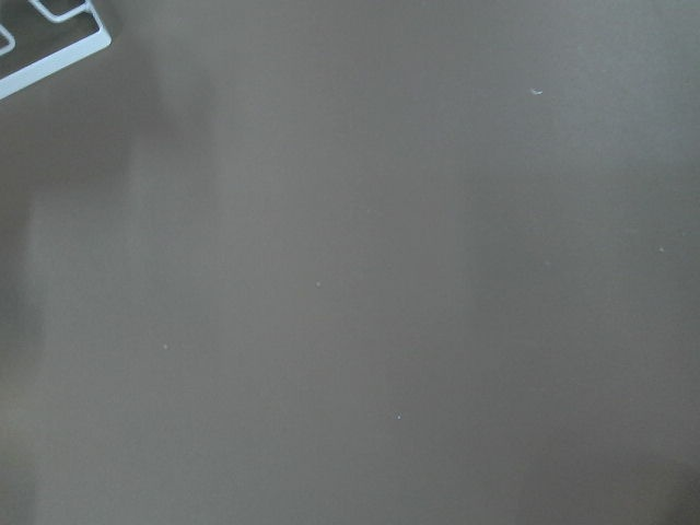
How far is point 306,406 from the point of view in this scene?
11.78 inches

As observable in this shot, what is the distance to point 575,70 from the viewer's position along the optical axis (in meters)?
0.33

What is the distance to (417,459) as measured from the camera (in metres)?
0.29

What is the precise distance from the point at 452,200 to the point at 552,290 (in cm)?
8.2

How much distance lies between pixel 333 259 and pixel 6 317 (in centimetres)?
20.2

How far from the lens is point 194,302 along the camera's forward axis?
310 mm

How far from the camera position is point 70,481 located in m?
0.29

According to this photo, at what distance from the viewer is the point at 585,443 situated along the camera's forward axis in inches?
11.61

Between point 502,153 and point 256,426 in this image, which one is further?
point 502,153

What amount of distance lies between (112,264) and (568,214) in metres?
0.28

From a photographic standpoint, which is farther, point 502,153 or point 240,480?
point 502,153

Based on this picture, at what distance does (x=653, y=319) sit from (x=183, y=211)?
296mm

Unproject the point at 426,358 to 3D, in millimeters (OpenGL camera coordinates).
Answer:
(45, -55, -304)

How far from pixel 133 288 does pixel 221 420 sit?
97mm

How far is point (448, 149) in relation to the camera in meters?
0.33

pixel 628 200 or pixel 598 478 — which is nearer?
pixel 598 478

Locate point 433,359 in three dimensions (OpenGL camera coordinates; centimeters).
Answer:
(5.0, -5.6, -30.4)

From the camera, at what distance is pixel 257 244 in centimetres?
31.6

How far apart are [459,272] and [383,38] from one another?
0.538ft

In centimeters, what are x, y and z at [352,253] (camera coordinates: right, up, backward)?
(0.1, 0.8, -31.4)

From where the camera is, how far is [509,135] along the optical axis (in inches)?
12.83
